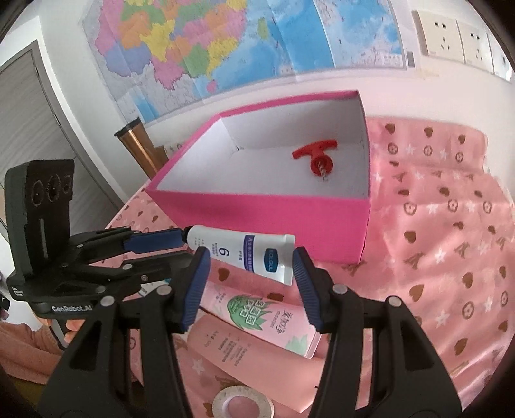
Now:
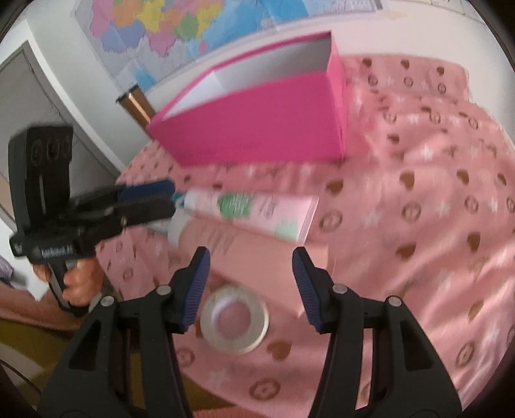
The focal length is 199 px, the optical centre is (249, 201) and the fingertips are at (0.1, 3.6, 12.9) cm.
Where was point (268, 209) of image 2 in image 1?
[280, 323]
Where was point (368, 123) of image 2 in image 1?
[387, 216]
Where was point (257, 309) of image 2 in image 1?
[265, 405]
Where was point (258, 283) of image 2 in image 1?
[268, 390]
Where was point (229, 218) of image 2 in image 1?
[240, 326]
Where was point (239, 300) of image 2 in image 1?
[249, 397]
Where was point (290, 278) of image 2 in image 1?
[295, 382]
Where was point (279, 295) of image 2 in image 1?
[285, 397]
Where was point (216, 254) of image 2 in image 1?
[228, 362]
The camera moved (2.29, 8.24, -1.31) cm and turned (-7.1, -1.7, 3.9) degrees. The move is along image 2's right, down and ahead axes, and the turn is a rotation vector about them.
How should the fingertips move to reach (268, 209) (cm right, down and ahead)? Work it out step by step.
In image 1: (280, 323)
Lens distortion: too large to triangulate
Estimated depth ~ 17.9 cm
Right of the camera = (x - centre x) * depth / focal length = (268 - 249) * 17.9 / 199 = 1.7 cm
Down from the camera = (y - centre y) * depth / focal length = (209 - 201) * 17.9 / 199 = 0.7 cm
Offset = (right, down, depth) - fingertips = (1.7, 0.7, 17.9) - (0.1, 3.6, 12.9) = (1.6, -2.9, 5.0) cm
Between the fingers? no
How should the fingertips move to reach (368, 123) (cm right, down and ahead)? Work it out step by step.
In image 1: (387, 216)
Lens distortion: too large to triangulate
Estimated depth ~ 20.9 cm
Right of the camera ~ 15.3 cm
Down from the camera ~ -10.2 cm
Offset = (right, down, depth) - fingertips = (15.3, -10.2, 20.9) - (0.1, 3.6, 12.9) = (15.2, -13.8, 8.0) cm
Between the fingers? no
